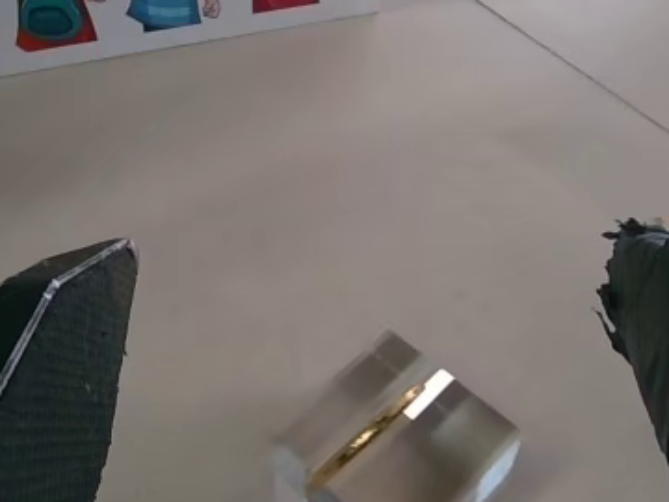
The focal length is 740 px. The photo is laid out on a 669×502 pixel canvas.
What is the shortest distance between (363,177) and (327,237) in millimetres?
24

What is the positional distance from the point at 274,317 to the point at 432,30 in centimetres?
13.2

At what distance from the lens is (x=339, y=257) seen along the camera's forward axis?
17.6 centimetres

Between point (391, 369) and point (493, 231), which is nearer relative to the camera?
point (391, 369)

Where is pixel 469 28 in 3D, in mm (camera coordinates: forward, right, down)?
(250, 46, -76)

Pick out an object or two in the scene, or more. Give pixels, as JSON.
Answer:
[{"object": "small clear case", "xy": [398, 475]}]

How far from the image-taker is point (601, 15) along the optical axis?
0.259 metres

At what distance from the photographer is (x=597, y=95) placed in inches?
8.87

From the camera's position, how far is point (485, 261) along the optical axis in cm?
17.7

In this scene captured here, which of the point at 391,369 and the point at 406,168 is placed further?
the point at 406,168

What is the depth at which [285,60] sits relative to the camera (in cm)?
23.0

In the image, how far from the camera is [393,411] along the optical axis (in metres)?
0.140

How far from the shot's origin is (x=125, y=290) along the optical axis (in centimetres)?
9.7

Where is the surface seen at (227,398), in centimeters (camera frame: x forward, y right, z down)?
(14.6, -2.2, 2.9)

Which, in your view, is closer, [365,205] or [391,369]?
[391,369]

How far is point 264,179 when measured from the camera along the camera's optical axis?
0.194 metres

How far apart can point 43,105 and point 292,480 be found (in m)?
0.139
